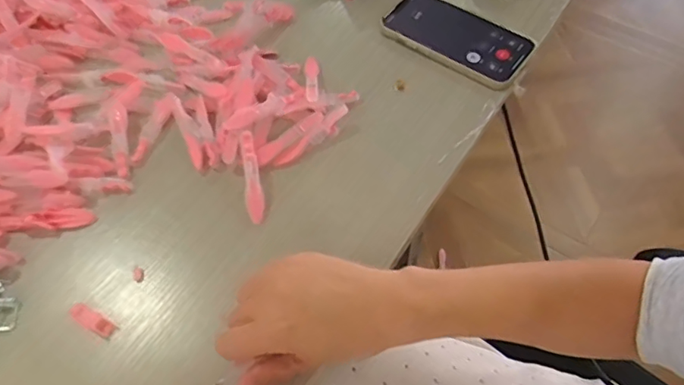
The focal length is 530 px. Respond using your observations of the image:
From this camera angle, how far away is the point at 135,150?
1.520ft

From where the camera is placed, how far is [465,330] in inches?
13.73

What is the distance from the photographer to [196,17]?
1.815ft

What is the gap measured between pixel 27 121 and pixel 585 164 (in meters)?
1.264

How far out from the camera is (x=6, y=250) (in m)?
0.413

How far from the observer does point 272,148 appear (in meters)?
0.451

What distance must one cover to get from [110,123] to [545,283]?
380mm

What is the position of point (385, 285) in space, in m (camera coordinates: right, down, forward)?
(0.028, 0.058, 0.338)

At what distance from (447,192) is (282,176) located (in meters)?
0.877

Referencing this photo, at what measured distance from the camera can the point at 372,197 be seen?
43.8cm

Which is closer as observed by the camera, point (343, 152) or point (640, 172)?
point (343, 152)

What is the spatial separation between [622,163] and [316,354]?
1.263m

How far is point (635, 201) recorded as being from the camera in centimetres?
133.6

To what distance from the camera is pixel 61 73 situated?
1.673 ft

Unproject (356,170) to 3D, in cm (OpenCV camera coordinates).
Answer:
(1.2, -2.0, 45.2)

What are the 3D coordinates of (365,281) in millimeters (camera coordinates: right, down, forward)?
(15, 56, 340)

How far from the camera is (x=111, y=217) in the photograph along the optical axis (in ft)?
1.435

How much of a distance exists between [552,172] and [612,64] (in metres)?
0.441

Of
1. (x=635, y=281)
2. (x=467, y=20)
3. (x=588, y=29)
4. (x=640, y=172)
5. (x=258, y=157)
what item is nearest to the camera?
(x=635, y=281)

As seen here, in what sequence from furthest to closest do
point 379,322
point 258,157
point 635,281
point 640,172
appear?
point 640,172
point 258,157
point 635,281
point 379,322

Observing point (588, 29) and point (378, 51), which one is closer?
point (378, 51)

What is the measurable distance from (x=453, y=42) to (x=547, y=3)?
131mm

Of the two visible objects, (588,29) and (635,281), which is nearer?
(635,281)
